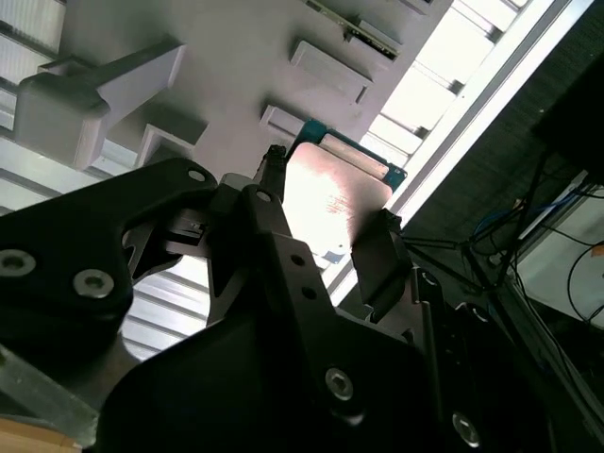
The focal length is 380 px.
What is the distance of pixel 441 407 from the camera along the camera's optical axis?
69 mm

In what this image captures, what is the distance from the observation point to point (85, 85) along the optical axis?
0.149m

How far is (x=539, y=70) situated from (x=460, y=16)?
1.009 metres

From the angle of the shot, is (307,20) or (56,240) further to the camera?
(307,20)

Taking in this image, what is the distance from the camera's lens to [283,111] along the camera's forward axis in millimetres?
268

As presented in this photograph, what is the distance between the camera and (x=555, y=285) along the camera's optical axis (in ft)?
4.283

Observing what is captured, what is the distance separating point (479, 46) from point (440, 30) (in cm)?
3.1

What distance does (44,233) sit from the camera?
0.219 ft

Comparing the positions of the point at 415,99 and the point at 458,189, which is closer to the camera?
the point at 415,99

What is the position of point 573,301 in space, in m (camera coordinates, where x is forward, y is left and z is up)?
(1.348, -0.994, -0.280)

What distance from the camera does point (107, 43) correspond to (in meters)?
0.254

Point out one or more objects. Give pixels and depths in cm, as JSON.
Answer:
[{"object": "grey fixture plate", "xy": [237, 57], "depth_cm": 25.7}, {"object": "cpu", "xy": [335, 198], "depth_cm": 14.7}]

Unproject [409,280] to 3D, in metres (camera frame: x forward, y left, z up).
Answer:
(0.117, -0.034, -0.017)

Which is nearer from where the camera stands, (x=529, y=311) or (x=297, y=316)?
(x=297, y=316)

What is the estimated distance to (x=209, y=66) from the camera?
0.855 ft

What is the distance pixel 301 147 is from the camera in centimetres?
13.4

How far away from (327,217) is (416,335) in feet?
0.229

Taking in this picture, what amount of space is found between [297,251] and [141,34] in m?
0.236
